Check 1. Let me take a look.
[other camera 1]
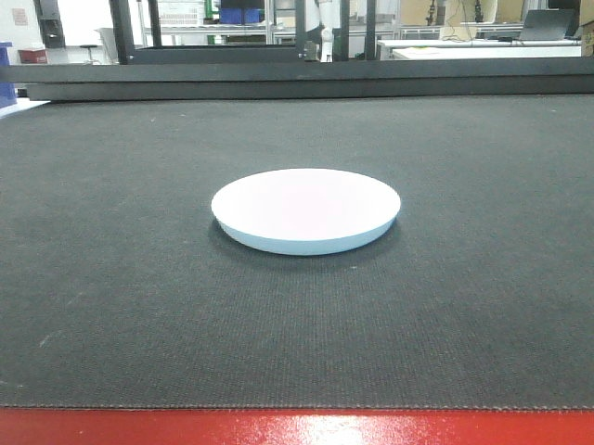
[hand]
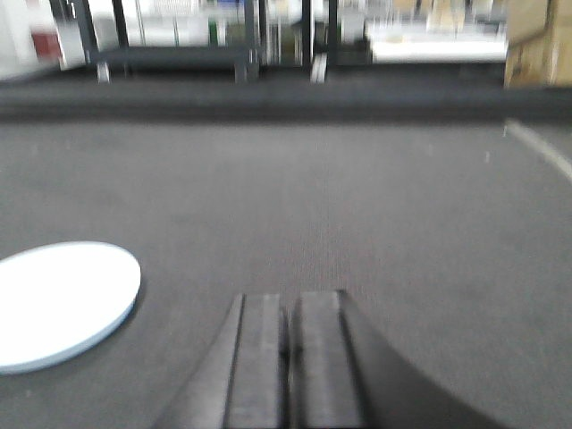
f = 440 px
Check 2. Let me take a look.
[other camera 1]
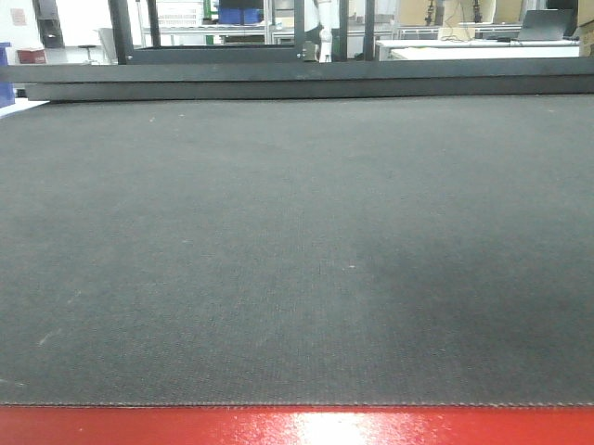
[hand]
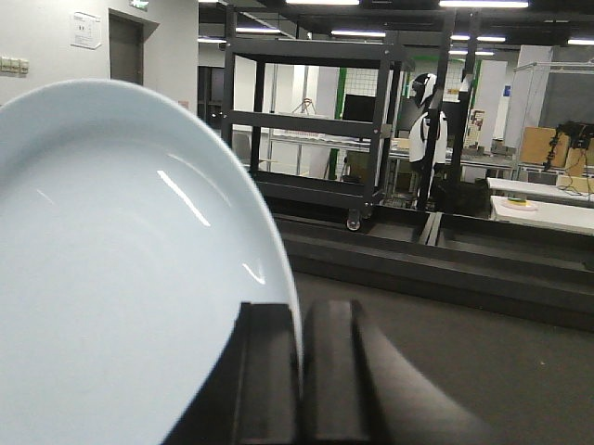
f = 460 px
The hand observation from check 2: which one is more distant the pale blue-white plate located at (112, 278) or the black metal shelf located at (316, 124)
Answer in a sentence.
It's the black metal shelf.
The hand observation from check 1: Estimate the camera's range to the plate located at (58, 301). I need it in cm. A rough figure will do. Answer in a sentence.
I'd say 46 centimetres.
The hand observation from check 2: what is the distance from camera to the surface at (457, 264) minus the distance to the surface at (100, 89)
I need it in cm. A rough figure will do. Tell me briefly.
104 centimetres more distance.
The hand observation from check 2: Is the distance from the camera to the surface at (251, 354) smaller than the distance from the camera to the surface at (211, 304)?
Yep.
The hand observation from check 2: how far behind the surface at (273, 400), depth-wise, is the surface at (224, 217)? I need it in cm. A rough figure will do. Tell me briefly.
8 centimetres behind.
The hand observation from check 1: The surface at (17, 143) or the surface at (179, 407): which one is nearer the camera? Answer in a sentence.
The surface at (179, 407) is nearer.
